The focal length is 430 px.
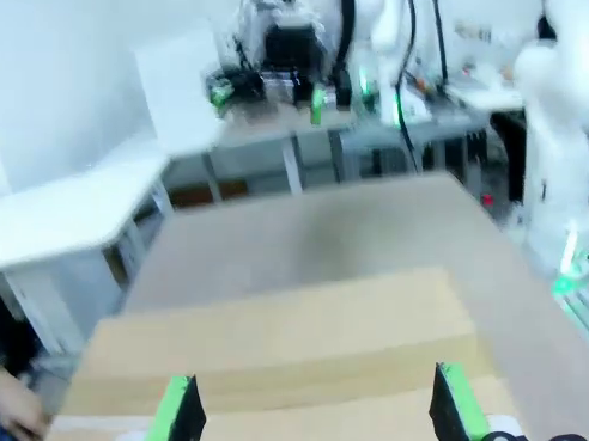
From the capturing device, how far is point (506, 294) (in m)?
0.501

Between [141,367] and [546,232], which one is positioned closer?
[141,367]

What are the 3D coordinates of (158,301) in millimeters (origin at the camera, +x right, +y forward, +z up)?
(-201, 612, -119)

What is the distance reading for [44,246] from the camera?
35.83 inches

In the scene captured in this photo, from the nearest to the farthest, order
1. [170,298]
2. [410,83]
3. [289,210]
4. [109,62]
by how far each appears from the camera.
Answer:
[170,298] < [289,210] < [410,83] < [109,62]

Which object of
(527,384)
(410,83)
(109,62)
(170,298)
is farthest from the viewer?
(109,62)

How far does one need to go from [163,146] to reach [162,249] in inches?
48.07

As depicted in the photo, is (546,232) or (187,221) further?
(187,221)

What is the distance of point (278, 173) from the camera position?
3453mm

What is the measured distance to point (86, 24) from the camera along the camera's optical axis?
222.9 centimetres

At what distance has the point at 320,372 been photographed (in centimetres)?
31.0

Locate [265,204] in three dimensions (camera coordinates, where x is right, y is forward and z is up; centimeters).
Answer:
(-5.7, 85.1, 3.1)

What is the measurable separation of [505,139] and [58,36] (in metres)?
2.290

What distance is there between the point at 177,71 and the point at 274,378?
1.934 m

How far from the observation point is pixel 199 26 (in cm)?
281.2

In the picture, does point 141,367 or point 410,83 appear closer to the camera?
point 141,367

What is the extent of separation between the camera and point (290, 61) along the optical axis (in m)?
0.479

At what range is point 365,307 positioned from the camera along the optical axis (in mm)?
365

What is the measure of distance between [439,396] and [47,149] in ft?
6.752

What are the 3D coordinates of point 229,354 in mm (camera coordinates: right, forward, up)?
(-54, 344, -110)

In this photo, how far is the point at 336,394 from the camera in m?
0.286

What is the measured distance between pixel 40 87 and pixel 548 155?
201.0 cm

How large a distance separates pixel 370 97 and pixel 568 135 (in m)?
1.537
